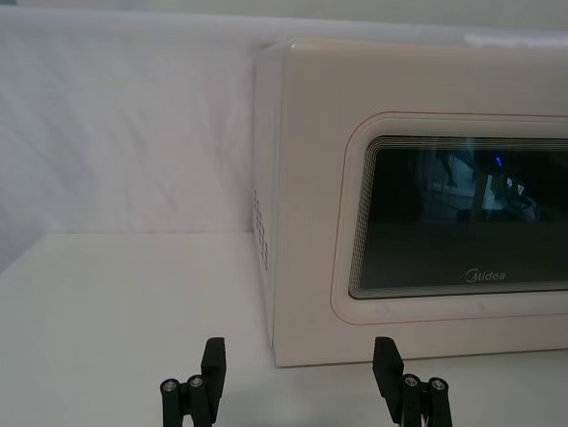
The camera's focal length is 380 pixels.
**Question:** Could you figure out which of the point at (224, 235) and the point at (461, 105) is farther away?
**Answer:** the point at (224, 235)

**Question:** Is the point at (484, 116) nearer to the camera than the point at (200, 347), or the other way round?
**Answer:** the point at (484, 116)

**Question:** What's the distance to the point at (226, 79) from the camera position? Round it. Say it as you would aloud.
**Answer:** forty-nine centimetres

